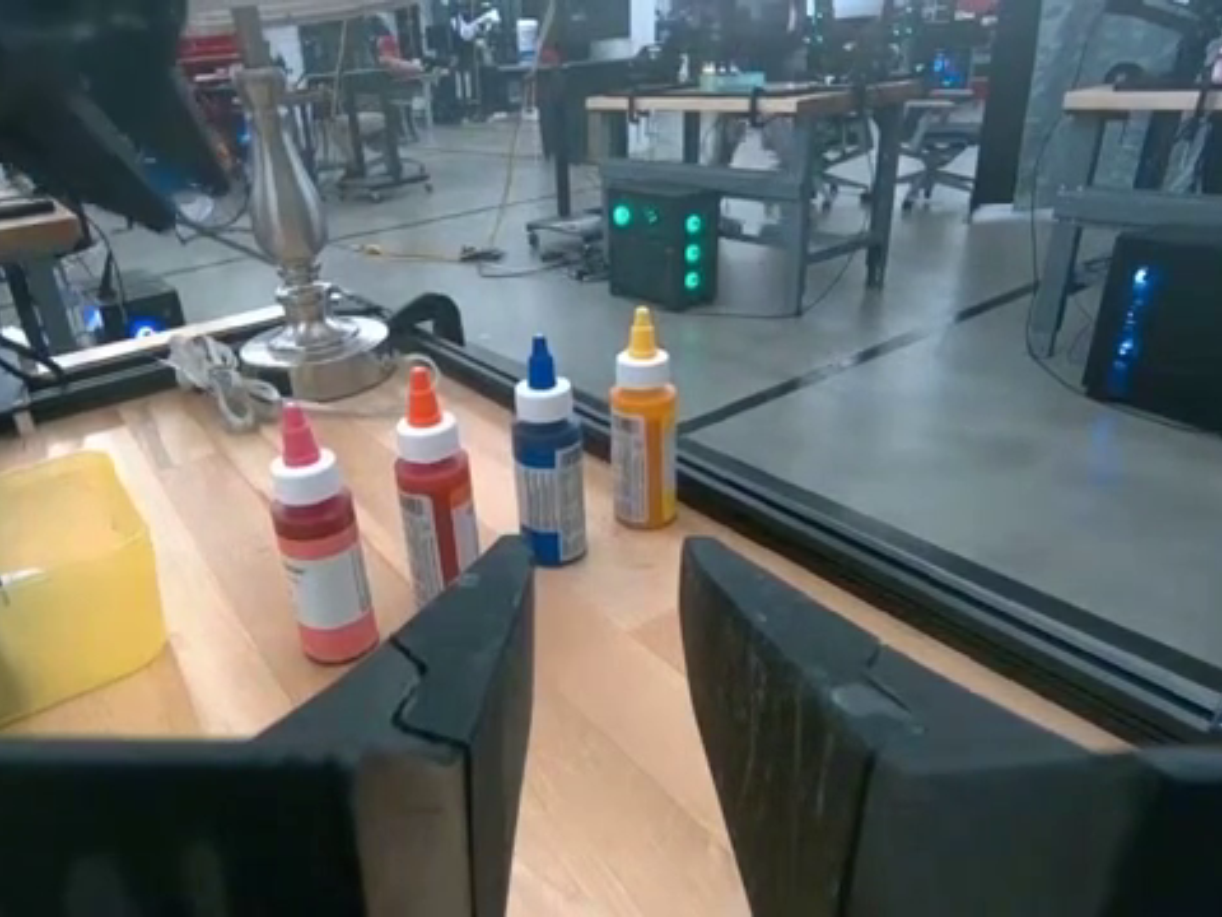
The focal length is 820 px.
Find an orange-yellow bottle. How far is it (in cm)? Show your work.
Pixel: (642, 393)
Edge pixels: (644, 309), (644, 528)
Size in the image = 528 - 309 = 219 px
True size ≈ 12.1 cm
Distance from the camera = focal length * true size / size in the image = 820 * 12.1 / 219 = 45.3 cm
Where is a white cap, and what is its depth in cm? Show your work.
Pixel: (309, 482)
Edge pixels: (272, 485), (340, 472)
Size in the image = sqrt((340 - 272)^2 + (485 - 472)^2) = 69 px
True size ≈ 2.7 cm
Distance from the camera = focal length * true size / size in the image = 820 * 2.7 / 69 = 32.1 cm
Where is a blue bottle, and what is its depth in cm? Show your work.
Pixel: (548, 436)
Edge pixels: (542, 337), (553, 566)
Size in the image = sqrt((553 - 542)^2 + (566 - 337)^2) = 229 px
True size ≈ 11.9 cm
Distance from the camera = focal length * true size / size in the image = 820 * 11.9 / 229 = 42.6 cm
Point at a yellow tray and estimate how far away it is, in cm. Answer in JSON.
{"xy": [8, 650], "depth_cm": 33.4}
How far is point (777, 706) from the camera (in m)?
0.073
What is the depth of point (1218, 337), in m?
2.609
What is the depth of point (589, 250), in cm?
456.6
